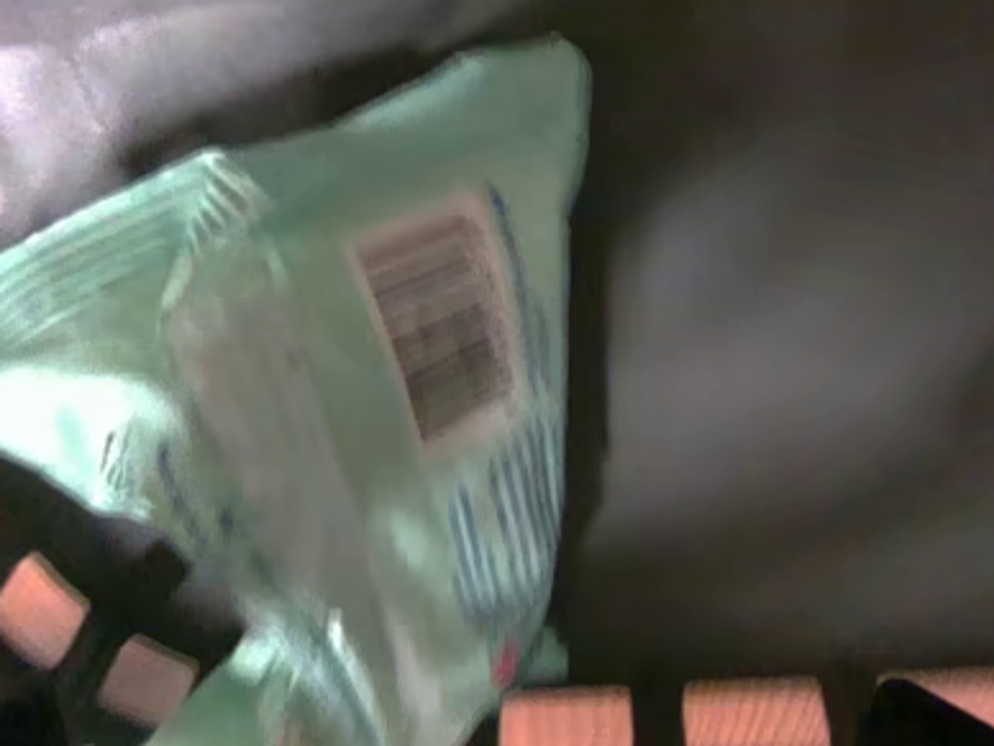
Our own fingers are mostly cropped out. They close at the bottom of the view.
Prompt: Does the packet lie on the left-hand or right-hand side of the gripper?
Response: left

Prompt: How far forward must the end effector still travel before its fingertips draw level with the packet (cm)?
Response: ~0.5 centimetres

Prompt: vertical gripper-frame offset to the packet (cm)?
Response: 4.3 centimetres up

Prompt: fingertips to the barcode, full move in tool frame pls
Measure in cm.
Response: 0.2 centimetres left; 4.9 centimetres up; 1.5 centimetres forward

